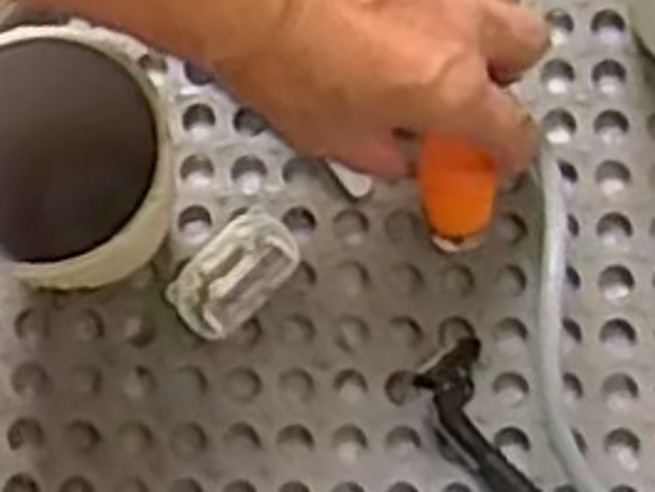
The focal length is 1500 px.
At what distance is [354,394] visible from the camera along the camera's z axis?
567 mm

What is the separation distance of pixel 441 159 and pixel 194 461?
143mm

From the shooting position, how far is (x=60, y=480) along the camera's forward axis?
559 millimetres

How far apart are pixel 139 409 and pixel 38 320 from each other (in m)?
0.05

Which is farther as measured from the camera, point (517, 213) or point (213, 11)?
point (517, 213)

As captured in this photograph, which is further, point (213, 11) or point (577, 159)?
point (577, 159)

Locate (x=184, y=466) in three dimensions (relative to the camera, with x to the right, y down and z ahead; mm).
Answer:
(-53, 80, 561)

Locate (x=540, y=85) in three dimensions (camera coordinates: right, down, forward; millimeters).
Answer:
(83, -63, 589)

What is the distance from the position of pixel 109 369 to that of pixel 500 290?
0.492 ft

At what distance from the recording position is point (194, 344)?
1.877 ft

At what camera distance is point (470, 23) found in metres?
0.48

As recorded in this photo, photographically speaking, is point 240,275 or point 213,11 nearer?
point 213,11

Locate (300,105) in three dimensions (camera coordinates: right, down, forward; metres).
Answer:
(-0.009, -0.045, 0.477)

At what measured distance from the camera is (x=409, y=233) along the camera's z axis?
57.9cm

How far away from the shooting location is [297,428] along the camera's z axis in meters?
0.56

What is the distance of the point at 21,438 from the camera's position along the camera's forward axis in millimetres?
564

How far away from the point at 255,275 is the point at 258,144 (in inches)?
2.29

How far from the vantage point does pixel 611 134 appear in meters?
0.58

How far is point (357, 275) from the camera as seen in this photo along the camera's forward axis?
577 mm

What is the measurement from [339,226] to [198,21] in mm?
171

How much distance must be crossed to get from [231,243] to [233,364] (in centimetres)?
4.7
